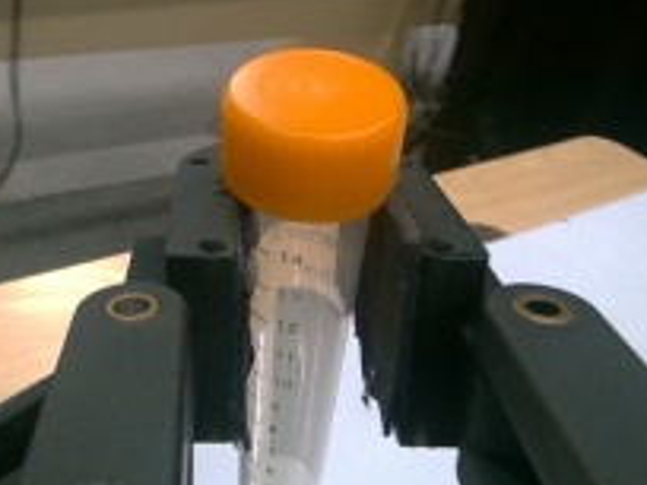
Question: What's the distance to the orange cap near (312, 207) from the camera position? I need it in centimetres. Reply in plain English.
Answer: That's 8.4 cm.

Question: Estimate the distance from the camera to pixel (11, 293). I need it in centimetres. Reply in plain English.
Answer: Around 38.2 cm.

Question: Would you say pixel (556, 232) or pixel (639, 71) is farther from the camera? Reply in plain English.
Answer: Pixel (639, 71) is the farther one.

Question: Depth estimate for pixel (112, 144), please. I need it in centimetres. Reply in plain English.
Answer: The depth is 177.7 cm.

Question: Please give distance of pixel (556, 232) from the orange cap near (312, 207). I need it in centimetres. Reply in plain English.
Answer: Best guess: 45.1 cm.

Question: What's the 3D distance pixel (639, 71) to pixel (188, 103)? I need it in centimetres. Reply in plain English.
Answer: Looks like 121.3 cm.

Question: I need to know: is pixel (188, 103) over 100 cm from the camera? Write 1 for yes and 0 for no.
Answer: 1

